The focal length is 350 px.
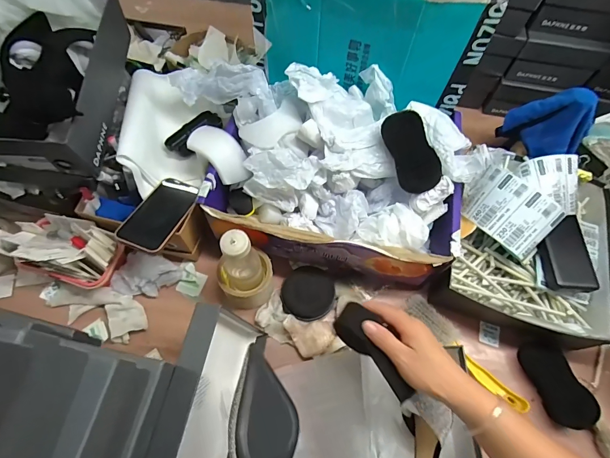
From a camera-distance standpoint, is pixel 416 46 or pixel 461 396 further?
pixel 416 46

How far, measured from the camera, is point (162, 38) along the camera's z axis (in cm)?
80.1

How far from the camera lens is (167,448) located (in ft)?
1.329

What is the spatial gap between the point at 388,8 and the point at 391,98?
13.7cm

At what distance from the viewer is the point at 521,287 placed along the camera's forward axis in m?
0.617

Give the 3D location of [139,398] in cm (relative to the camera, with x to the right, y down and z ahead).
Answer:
(-17.9, 18.3, 38.2)

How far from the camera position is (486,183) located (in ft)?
2.024

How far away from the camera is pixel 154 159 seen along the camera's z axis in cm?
60.1

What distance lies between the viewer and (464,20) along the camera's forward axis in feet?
1.605

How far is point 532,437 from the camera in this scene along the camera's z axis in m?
0.334

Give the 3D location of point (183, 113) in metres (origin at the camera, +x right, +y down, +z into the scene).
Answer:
(-0.228, -0.217, 0.667)

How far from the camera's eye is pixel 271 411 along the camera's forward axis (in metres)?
0.383

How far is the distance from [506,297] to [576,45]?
50.5 centimetres

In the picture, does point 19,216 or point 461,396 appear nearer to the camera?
point 461,396

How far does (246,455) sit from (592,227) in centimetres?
67.6

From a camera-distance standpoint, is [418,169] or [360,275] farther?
[360,275]

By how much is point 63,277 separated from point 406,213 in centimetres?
57.3

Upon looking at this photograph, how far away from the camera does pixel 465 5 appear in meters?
0.472

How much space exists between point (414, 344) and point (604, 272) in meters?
0.415

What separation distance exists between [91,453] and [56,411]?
0.172ft

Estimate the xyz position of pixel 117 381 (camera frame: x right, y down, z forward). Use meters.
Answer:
(-0.174, 0.142, 0.330)

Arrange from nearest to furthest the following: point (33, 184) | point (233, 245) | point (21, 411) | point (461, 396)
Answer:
point (21, 411) < point (461, 396) < point (233, 245) < point (33, 184)

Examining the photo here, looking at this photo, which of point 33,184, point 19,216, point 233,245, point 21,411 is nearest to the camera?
point 21,411
